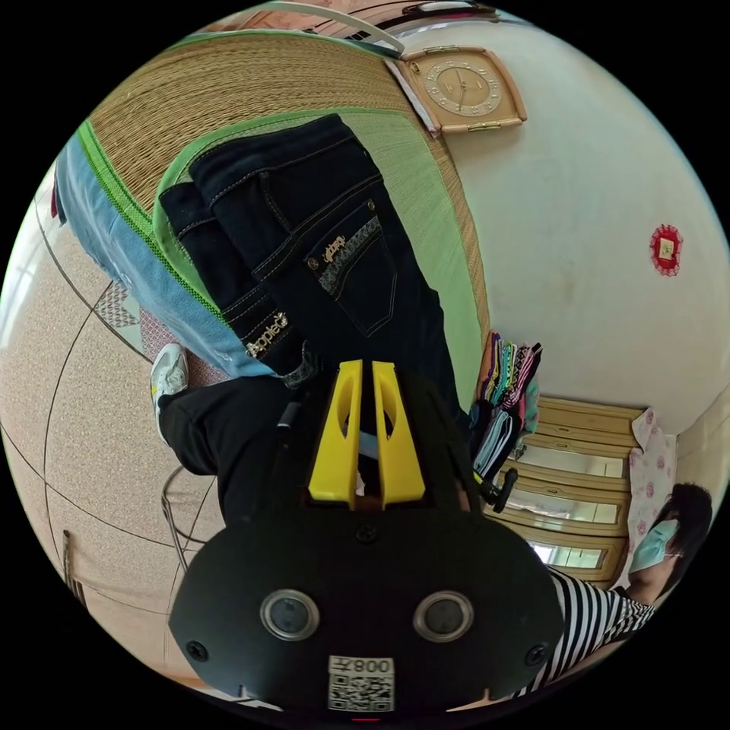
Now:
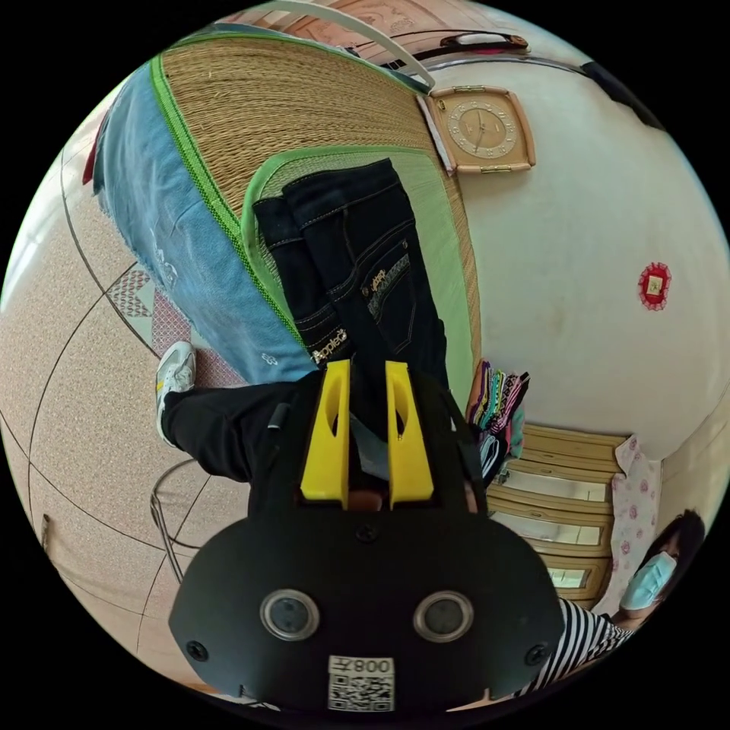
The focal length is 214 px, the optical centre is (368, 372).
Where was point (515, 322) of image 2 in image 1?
[523, 289]
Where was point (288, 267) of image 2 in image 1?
[200, 253]
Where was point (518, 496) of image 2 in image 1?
[534, 473]
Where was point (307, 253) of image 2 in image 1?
[221, 233]
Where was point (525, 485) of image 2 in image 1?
[541, 460]
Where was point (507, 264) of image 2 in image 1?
[509, 227]
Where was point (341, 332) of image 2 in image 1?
[280, 317]
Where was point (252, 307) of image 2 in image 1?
[185, 304]
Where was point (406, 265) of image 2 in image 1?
[376, 228]
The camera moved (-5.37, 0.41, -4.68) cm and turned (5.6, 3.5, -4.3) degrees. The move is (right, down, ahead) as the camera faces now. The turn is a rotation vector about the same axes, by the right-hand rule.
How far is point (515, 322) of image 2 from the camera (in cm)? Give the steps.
Same point in image 1: (523, 289)
Lens distortion: too large to triangulate
Estimated depth ≈ 107.4 cm
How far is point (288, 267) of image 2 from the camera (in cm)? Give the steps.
Same point in image 1: (200, 253)
Lens distortion: too large to triangulate
Estimated depth ≈ 15.7 cm
